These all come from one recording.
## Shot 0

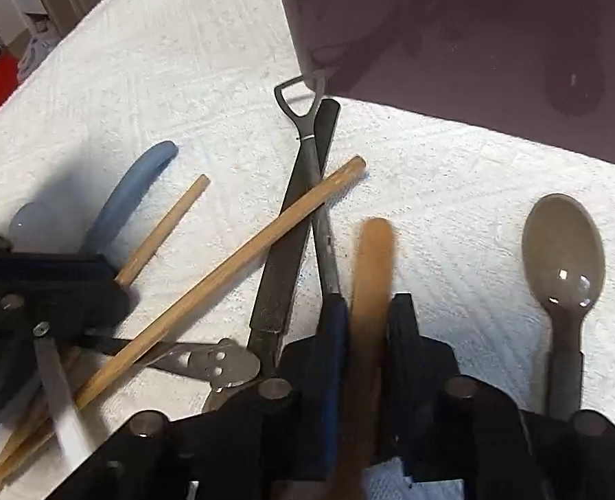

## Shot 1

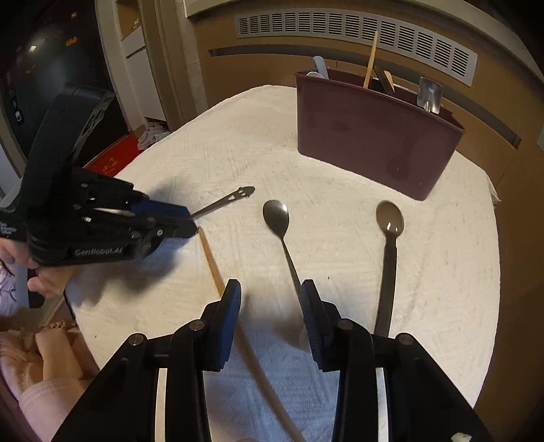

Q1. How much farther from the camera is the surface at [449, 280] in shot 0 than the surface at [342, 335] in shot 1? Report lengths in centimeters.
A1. 6.7 cm.

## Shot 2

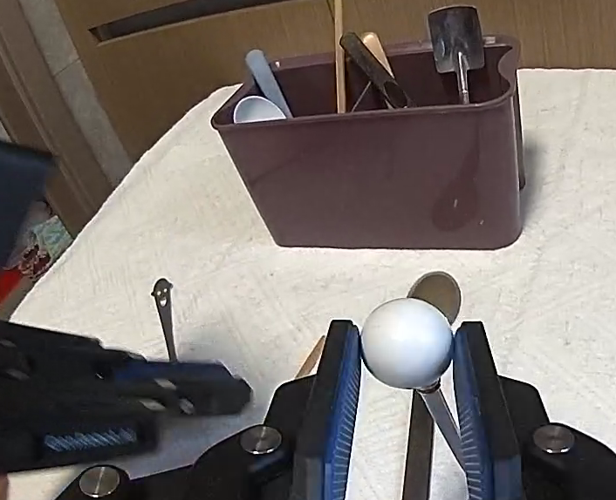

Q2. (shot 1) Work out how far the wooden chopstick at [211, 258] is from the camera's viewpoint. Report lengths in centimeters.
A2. ~17.4 cm.

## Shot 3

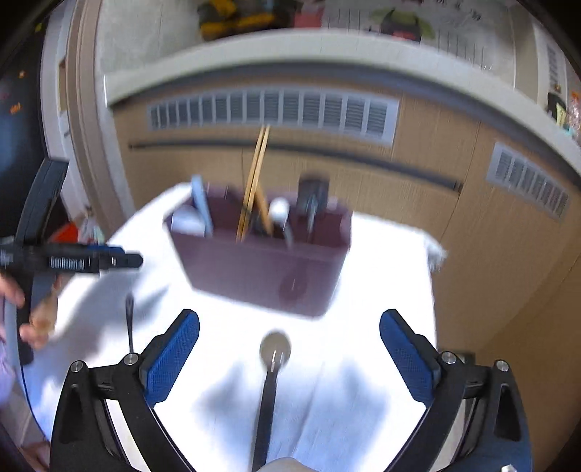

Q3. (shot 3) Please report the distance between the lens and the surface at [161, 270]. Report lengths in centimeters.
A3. ~30.2 cm.

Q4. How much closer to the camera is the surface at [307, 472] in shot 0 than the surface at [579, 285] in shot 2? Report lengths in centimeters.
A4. 20.6 cm.

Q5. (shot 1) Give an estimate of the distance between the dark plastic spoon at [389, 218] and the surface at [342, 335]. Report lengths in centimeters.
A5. ~16.0 cm.

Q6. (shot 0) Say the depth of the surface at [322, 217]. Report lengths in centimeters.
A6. ~15.4 cm.

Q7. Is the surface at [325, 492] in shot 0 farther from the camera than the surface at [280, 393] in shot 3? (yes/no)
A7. No.

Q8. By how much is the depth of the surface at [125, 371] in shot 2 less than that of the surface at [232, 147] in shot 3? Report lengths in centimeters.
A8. 20.1 cm.

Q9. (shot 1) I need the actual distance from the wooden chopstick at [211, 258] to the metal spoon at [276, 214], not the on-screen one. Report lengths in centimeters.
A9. ~7.2 cm.

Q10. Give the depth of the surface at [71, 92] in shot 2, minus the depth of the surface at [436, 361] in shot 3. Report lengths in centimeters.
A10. 76.1 cm.

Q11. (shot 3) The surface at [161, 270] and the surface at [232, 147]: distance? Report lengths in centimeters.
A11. ~29.3 cm.

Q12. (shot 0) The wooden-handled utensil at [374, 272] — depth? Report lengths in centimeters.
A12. ~13.5 cm.

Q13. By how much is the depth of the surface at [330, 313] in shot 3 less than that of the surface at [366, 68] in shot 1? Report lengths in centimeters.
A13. 4.8 cm.

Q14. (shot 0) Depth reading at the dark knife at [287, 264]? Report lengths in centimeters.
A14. ~14.8 cm.

